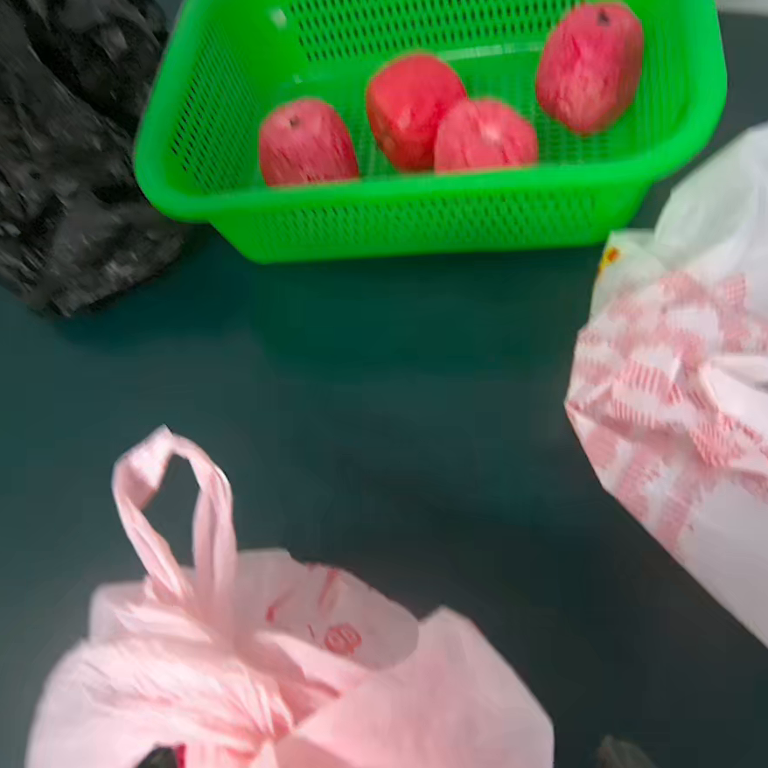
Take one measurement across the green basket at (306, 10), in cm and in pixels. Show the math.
Physical size ≈ 36.1 cm
Opposite edges: (150, 98), (723, 98)
Size in pixels = 723 − 150 = 573 px
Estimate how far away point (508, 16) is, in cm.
48.6
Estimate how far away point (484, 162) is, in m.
0.385
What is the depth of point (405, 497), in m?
0.380
